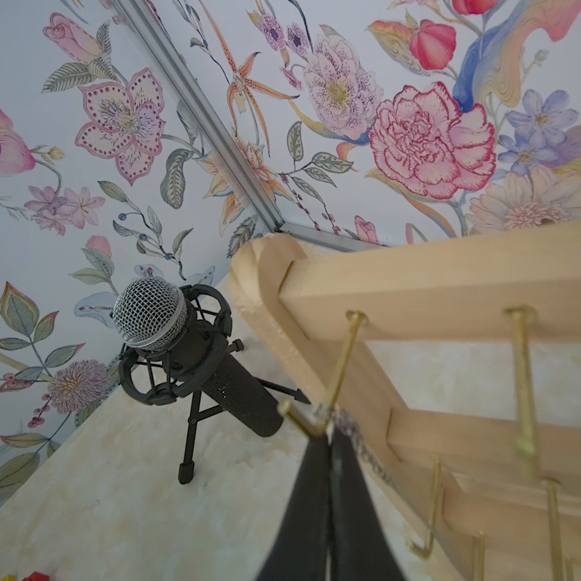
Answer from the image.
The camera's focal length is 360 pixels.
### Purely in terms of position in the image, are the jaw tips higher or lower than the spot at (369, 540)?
higher

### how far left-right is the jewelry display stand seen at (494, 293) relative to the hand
right by 3.5 cm

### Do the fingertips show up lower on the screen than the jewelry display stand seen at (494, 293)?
yes

